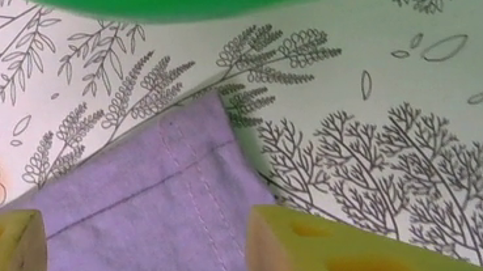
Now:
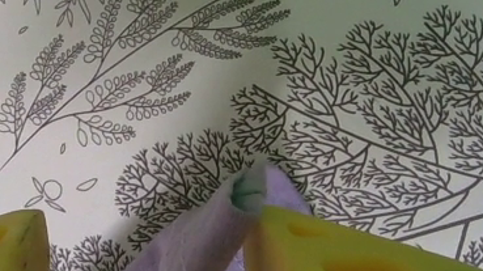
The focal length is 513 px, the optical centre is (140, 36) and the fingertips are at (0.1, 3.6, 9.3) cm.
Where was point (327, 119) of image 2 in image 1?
[303, 196]
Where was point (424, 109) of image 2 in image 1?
[388, 194]
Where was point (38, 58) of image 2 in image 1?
[64, 120]
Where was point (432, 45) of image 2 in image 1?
[395, 137]
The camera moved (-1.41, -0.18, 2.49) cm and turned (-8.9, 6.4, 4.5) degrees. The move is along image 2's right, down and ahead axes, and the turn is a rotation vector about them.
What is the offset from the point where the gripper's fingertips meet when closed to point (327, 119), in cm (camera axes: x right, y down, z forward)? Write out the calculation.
Same point in image 1: (303, 196)
Lens distortion: small
Corrected for the turn = (303, 196) rotated by (8.9, -6.4, -4.5) degrees = (246, 99)
Disparity in x = 246 - 327 = -81 px
Pixels from centre = 246 - 140 = 106 px
Depth = (focal length * move right - pixels from centre * move ahead) / disparity = (513 * (-1.41) - 106 * 2.49) / (-81) = (-723.33 - 263.94) / (-81) = -987.27 / (-81) = 12.2 cm
Right of the camera = (x - centre x) * depth / focal length = (327 - 140) * 12.2 / 513 = 4.4 cm
Down from the camera = (y - centre y) * depth / focal length = (119 - 36) * 12.2 / 513 = 2.0 cm
Offset = (right, down, depth) - fingertips = (4.4, 2.0, 12.2) - (0.1, 3.6, 9.3) = (4.3, -1.6, 2.9) cm
If I closed now, would that point be between the fingertips? no
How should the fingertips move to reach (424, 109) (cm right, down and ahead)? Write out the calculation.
Same point in image 1: (388, 194)
Lens distortion: small
Corrected for the turn = (388, 194) rotated by (8.9, -6.4, -4.5) degrees = (322, 89)
Disparity in x = 322 - 424 = -102 px
Pixels from centre = 322 - 140 = 182 px
Depth = (focal length * move right - pixels from centre * move ahead) / disparity = (513 * (-1.41) - 182 * 2.49) / (-102) = (-723.33 - 453.18) / (-102) = -1176.51 / (-102) = 11.5 cm
Right of the camera = (x - centre x) * depth / focal length = (424 - 140) * 11.5 / 513 = 6.4 cm
Down from the camera = (y - centre y) * depth / focal length = (109 - 36) * 11.5 / 513 = 1.6 cm
Offset = (right, down, depth) - fingertips = (6.4, 1.6, 11.5) - (0.1, 3.6, 9.3) = (6.3, -2.0, 2.2) cm
If I closed now, would that point be between the fingertips? no
